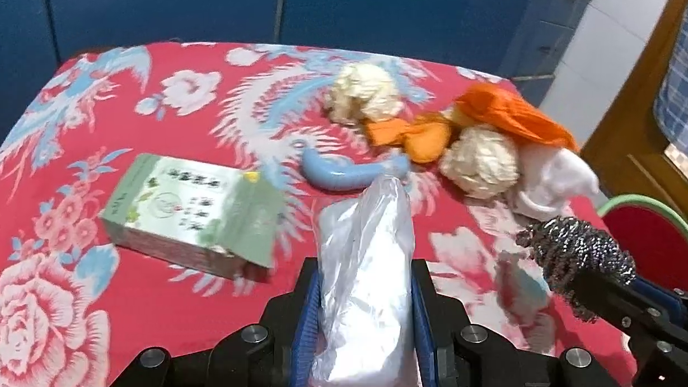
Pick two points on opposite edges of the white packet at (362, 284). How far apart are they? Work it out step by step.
True size ~ 2.8 cm
Opposite edges: (321, 282), (410, 287)
Apparent size = sqrt((410 - 321)**2 + (287 - 282)**2) = 89 px
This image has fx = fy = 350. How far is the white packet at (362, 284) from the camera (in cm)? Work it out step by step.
Distance from the camera = focal length * true size / apparent size = 350 * 2.8 / 89 = 11.0 cm
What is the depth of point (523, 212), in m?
0.24
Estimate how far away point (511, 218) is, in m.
0.25
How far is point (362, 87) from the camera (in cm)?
26.3
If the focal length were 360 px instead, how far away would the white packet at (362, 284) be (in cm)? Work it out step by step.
Distance from the camera = focal length * true size / apparent size = 360 * 2.8 / 89 = 11.3 cm
